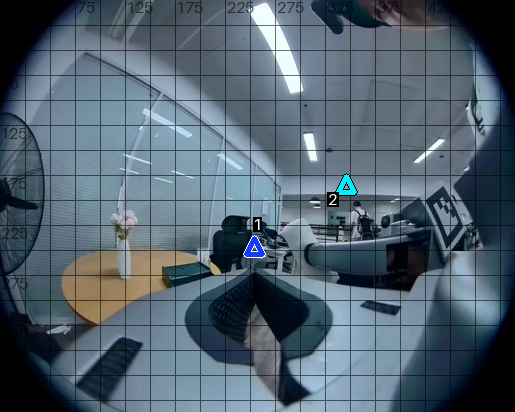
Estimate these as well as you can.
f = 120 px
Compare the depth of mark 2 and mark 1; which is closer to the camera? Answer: mark 1
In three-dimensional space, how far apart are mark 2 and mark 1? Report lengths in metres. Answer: 4.15 m
